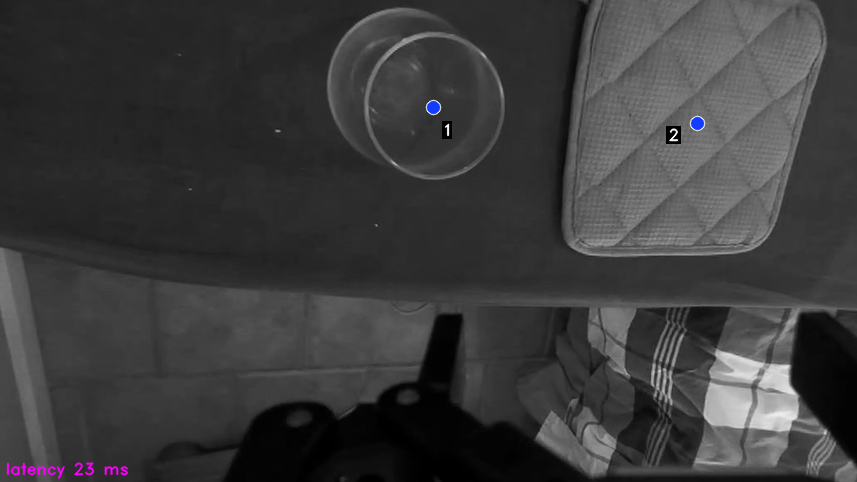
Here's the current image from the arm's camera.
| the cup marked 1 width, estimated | 4.1 in |
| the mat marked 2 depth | 18.4 in |
